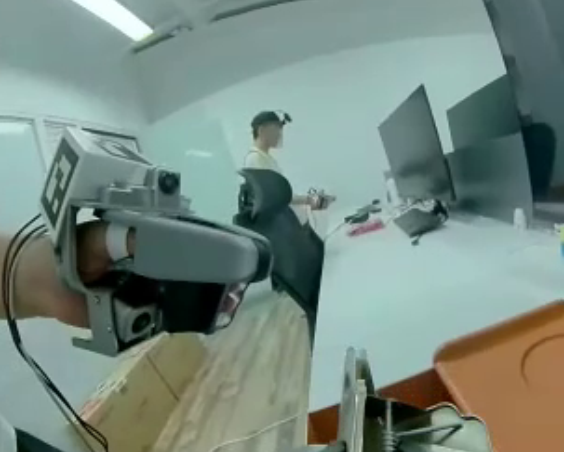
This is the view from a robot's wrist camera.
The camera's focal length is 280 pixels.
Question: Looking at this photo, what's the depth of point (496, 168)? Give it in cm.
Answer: I'd say 68.3 centimetres.

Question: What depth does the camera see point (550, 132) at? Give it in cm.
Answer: Looks like 27.4 centimetres.

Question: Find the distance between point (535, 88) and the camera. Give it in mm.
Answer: Roughly 280 millimetres.

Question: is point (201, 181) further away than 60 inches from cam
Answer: yep

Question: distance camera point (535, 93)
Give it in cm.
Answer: Its depth is about 28.3 centimetres.

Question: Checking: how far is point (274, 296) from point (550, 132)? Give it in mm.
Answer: Just about 3338 millimetres.

